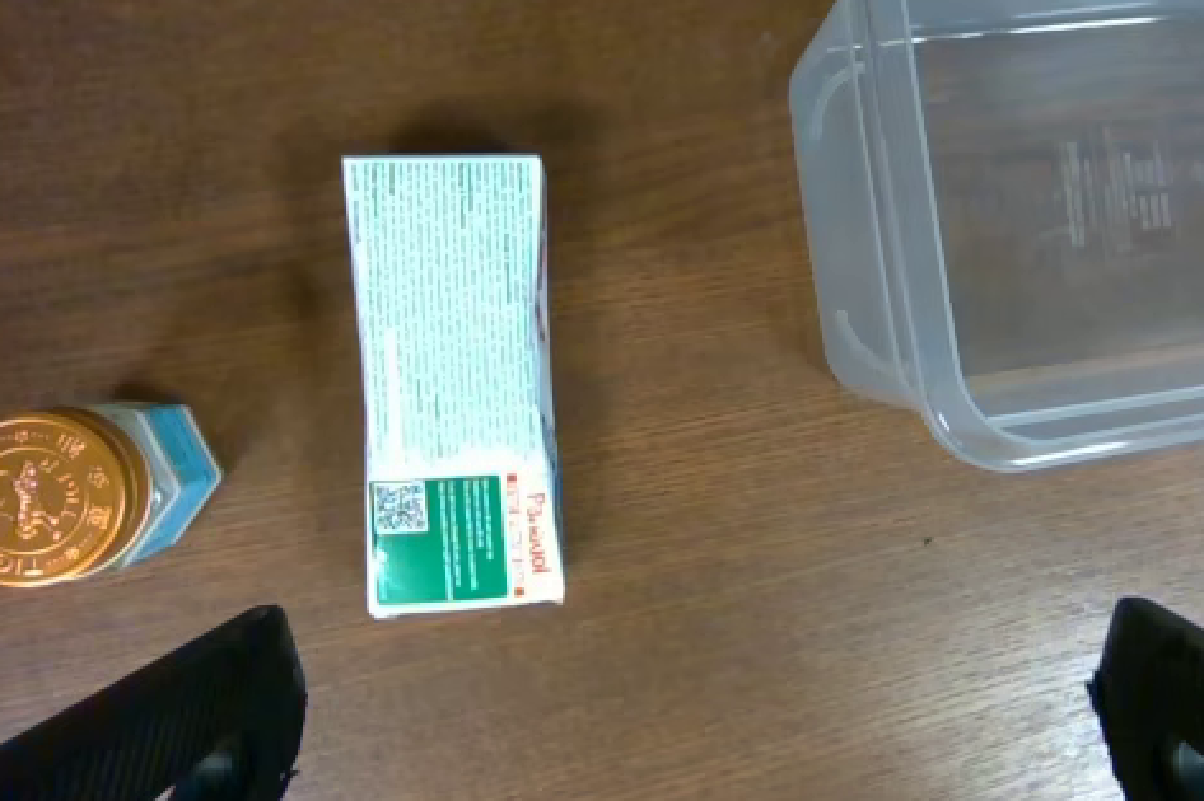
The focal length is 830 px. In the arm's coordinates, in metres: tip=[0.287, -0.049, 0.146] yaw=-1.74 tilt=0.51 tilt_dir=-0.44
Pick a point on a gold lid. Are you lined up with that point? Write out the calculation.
Gold lid: pixel (34, 502)
Where the gripper would land: (626, 483)
Gap right in the picture ~ -0.132 m
Gap up in the picture ~ 0.003 m
Picture right, in the arm's axes = (cos(yaw), sin(yaw)) = (cos(-1.74), sin(-1.74)) = (-0.168, -0.986)
Picture up, in the arm's axes = (-sin(yaw), cos(yaw)) = (0.986, -0.168)
Move = gap right * picture right + gap up * picture up = -0.132 * (-0.168, -0.986) + 0.003 * (0.986, -0.168) = (0.025, 0.130) m
Goal = tip + move = (0.287, -0.049) + (0.025, 0.130) = (0.312, 0.081) m
Distance to move = sqrt(0.025**2 + 0.130**2) = 0.132 m
Lined up (within 0.02 m)? 0.132 >= 0.02, so no
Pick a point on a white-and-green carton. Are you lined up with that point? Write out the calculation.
White-and-green carton: pixel (446, 212)
Where the gripper would land: (626, 483)
Gap right in the picture ~ -0.049 m
Gap up in the picture ~ 0.074 m
Picture right, in the arm's axes = (cos(yaw), sin(yaw)) = (cos(-1.74), sin(-1.74)) = (-0.168, -0.986)
Picture up, in the arm's axes = (-sin(yaw), cos(yaw)) = (0.986, -0.168)
Move = gap right * picture right + gap up * picture up = -0.049 * (-0.168, -0.986) + 0.074 * (0.986, -0.168) = (0.081, 0.036) m
Goal = tip + move = (0.287, -0.049) + (0.081, 0.036) = (0.368, -0.013) m
Distance to move = sqrt(0.081**2 + 0.036**2) = 0.089 m
Lined up (within 0.02 m)? 0.089 >= 0.02, so no
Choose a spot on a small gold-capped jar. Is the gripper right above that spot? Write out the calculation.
Small gold-capped jar: pixel (80, 484)
Where the gripper would land: (626, 483)
Gap right in the picture ~ -0.123 m
Gap up in the picture ~ 0.006 m
Picture right, in the arm's axes = (cos(yaw), sin(yaw)) = (cos(-1.74), sin(-1.74)) = (-0.168, -0.986)
Picture up, in the arm's axes = (-sin(yaw), cos(yaw)) = (0.986, -0.168)
Move = gap right * picture right + gap up * picture up = -0.123 * (-0.168, -0.986) + 0.006 * (0.986, -0.168) = (0.027, 0.120) m
Goal = tip + move = (0.287, -0.049) + (0.027, 0.120) = (0.314, 0.071) m
Distance to move = sqrt(0.027**2 + 0.120**2) = 0.123 m
Lined up (within 0.02 m)? 0.123 >= 0.02, so no
